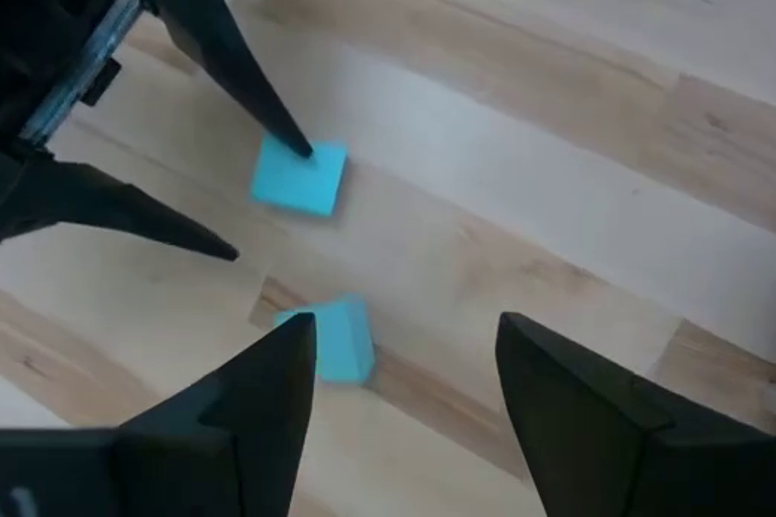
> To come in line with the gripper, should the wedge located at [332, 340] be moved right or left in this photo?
Right
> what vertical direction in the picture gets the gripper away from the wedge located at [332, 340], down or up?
Up
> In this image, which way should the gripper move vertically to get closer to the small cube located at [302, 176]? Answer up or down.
Up
